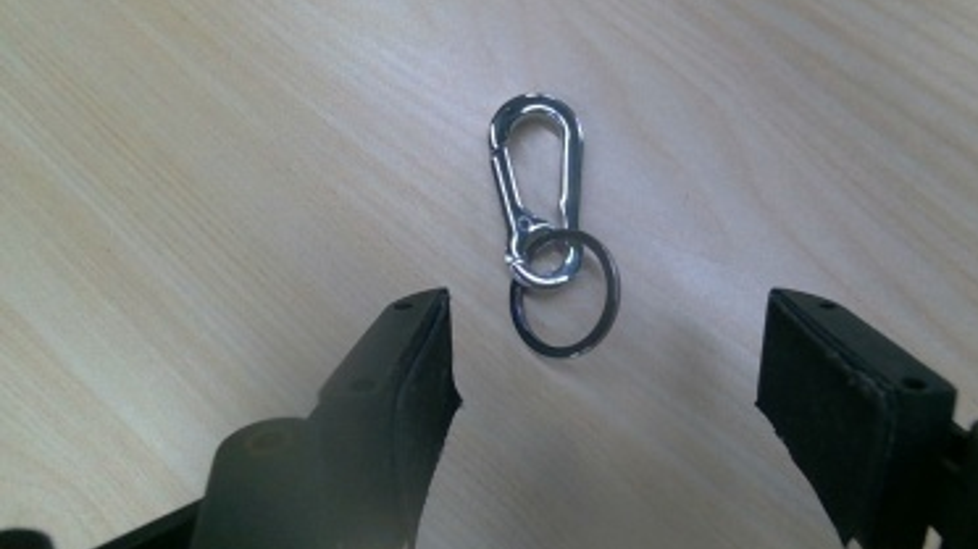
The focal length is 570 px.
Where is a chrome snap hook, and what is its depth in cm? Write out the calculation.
Location: (535, 103)
Opposite edges: (536, 95), (536, 287)
Apparent span = 287 - 95 = 192 px
Physical span: about 4.9 cm
Distance from the camera = focal length * physical span / apparent span = 570 * 4.9 / 192 = 14.5 cm
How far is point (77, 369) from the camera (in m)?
0.149
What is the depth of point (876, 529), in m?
0.072
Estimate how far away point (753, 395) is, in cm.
13.9
